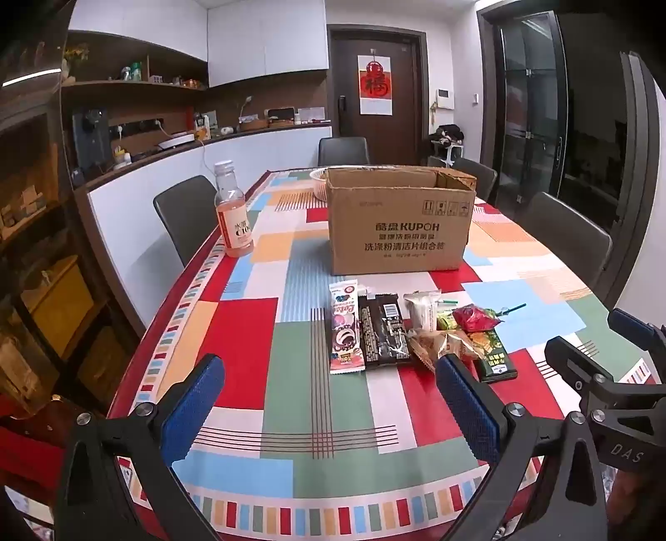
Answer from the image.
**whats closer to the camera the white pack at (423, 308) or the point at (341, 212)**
white pack at (423, 308)

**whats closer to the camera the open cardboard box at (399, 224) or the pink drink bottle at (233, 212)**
open cardboard box

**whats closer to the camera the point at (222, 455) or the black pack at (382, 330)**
point at (222, 455)

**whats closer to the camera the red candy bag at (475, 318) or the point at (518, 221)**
red candy bag at (475, 318)

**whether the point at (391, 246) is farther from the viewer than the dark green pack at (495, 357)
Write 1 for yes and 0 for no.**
1

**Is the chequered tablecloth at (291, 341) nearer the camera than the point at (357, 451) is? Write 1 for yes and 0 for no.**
0

